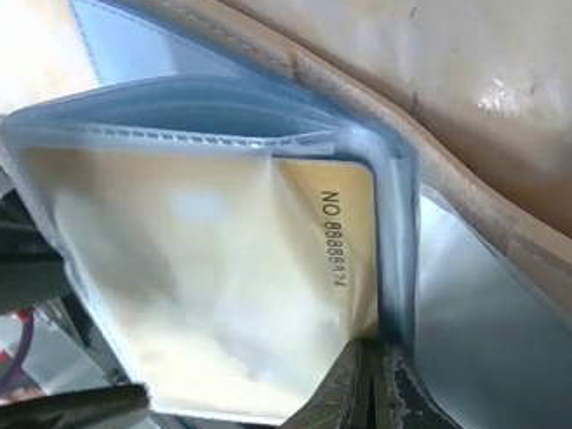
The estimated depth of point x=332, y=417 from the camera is 9.9 centimetres.
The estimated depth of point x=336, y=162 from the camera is 10.9 centimetres.
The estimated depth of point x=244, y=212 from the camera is 12.0 centimetres.
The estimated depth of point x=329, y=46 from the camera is 10.7 centimetres.
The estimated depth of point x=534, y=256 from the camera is 9.0 centimetres.
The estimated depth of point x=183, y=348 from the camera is 14.9 centimetres.
